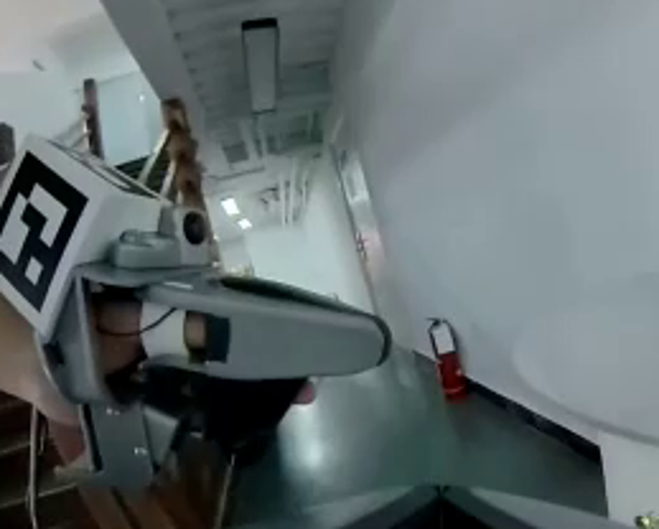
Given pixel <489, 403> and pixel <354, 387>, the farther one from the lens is pixel <354, 387>.
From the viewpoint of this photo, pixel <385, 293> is 3.36 m away.
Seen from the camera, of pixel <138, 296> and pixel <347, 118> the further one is pixel <347, 118>.
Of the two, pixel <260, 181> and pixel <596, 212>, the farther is pixel <260, 181>.
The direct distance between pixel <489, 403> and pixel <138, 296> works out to 1.95 m.
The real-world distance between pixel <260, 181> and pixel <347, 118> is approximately 2.33 m.
